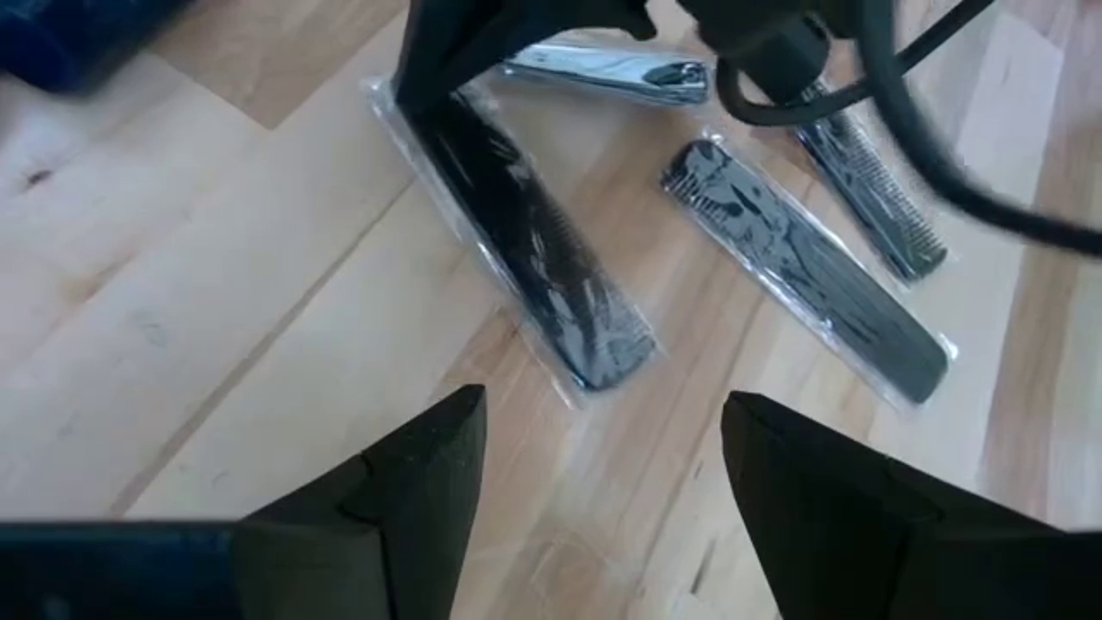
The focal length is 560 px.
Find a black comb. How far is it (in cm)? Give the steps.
Position in the image: (804, 267)
Edge pixels: (680, 152), (934, 390)
Apparent size = √((934 − 680)² + (390 − 152)²) = 348 px
True size ≈ 12.8 cm
Depth = focal length × true size / apparent size = 560 × 12.8 / 348 = 20.6 cm
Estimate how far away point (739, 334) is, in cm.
19.0
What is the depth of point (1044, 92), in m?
0.29
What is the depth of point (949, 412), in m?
0.20
